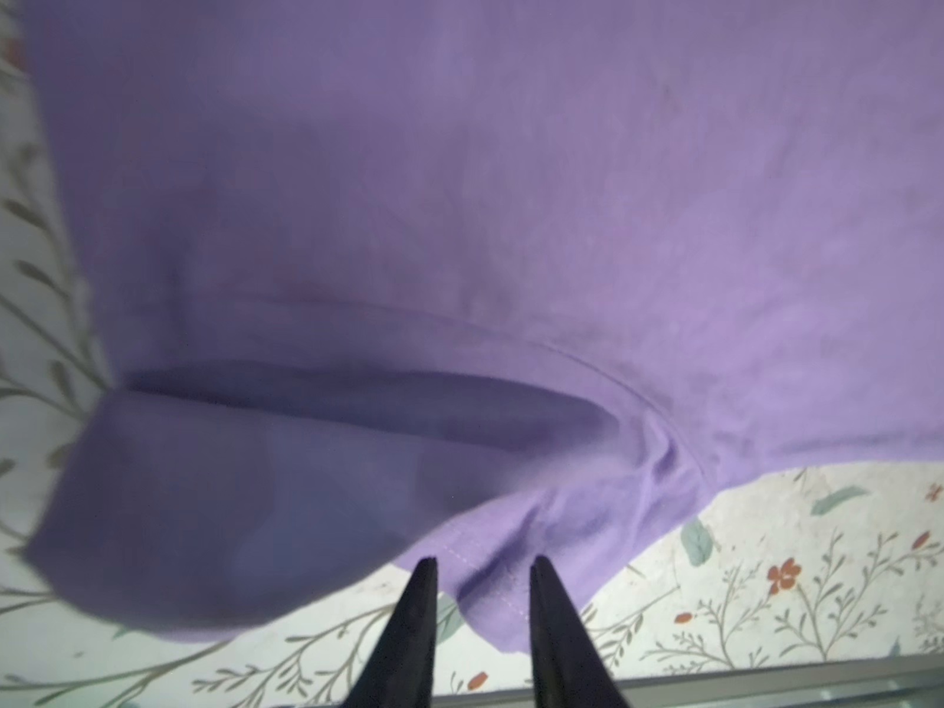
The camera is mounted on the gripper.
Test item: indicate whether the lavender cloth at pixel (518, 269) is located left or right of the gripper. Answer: right
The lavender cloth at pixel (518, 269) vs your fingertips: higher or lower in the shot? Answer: higher
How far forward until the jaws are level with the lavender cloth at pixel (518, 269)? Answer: 1.7 in
